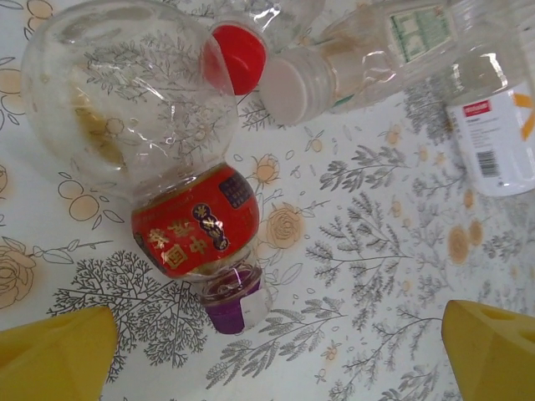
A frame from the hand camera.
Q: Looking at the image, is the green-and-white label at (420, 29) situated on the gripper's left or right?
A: right
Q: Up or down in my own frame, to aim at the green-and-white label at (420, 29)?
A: up
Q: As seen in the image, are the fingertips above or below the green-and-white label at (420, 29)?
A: below
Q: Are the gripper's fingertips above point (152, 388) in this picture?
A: yes
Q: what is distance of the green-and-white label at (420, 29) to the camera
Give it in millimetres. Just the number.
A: 213
